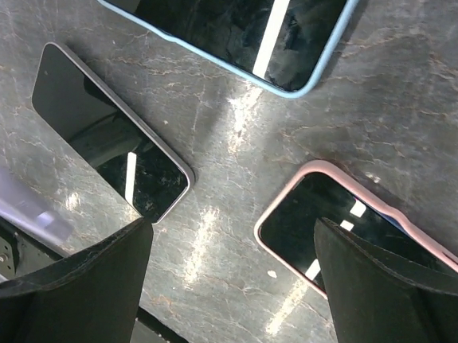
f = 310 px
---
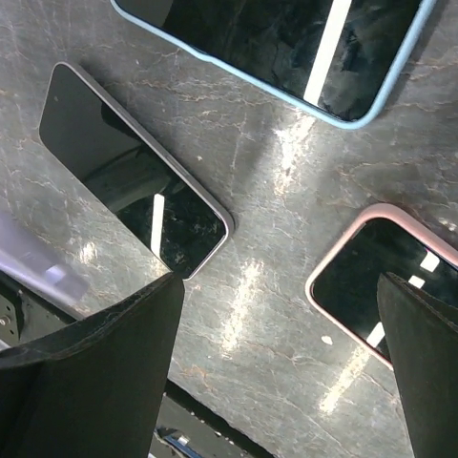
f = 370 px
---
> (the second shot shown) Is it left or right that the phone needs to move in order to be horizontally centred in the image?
Right
